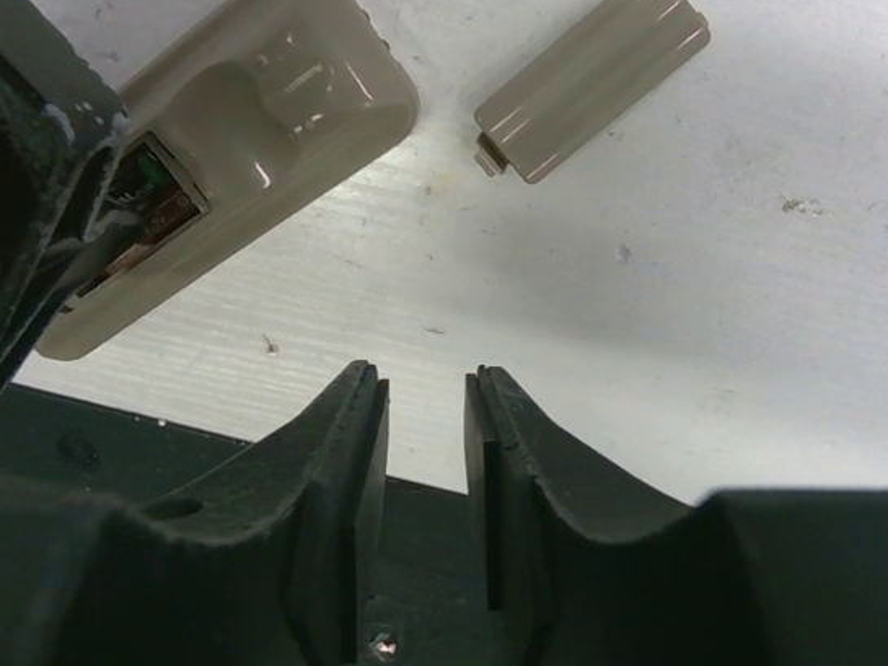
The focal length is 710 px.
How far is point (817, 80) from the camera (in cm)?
17.0
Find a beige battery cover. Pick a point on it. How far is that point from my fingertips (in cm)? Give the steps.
Where the fingertips would meet: pixel (423, 374), depth ≈ 14.9 cm
Beige battery cover: pixel (272, 101), depth ≈ 16.2 cm
Ahead = object depth − fingertip depth = 16.2 − 14.9 = 1.3 cm
Right of the fingertips ≈ -3.5 cm
Down from the fingertips ≈ -6.1 cm
Total distance = √(ahead² + right² + down²) = √(1.3² + (-3.5)² + (-6.1)²) = 7.2 cm
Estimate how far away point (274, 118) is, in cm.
16.3
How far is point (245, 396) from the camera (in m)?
0.223
